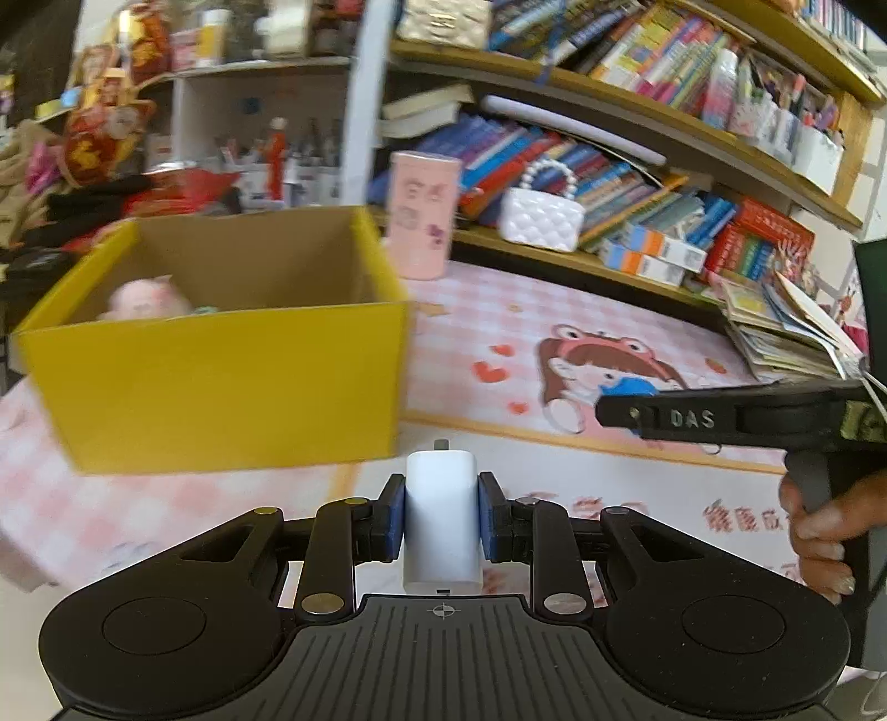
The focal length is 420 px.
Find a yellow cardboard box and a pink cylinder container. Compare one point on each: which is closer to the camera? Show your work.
Yellow cardboard box: pixel (294, 376), depth: about 21.2 cm
Pink cylinder container: pixel (423, 191), depth: about 45.9 cm
Depths: 21.2 < 45.9
Closer to the camera: yellow cardboard box
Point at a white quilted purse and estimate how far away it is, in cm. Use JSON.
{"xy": [537, 218], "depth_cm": 58.2}
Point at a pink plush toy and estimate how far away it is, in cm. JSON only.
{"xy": [149, 296], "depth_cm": 21.0}
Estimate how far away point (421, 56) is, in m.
0.481
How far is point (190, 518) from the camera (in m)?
0.206
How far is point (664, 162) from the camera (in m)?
0.548
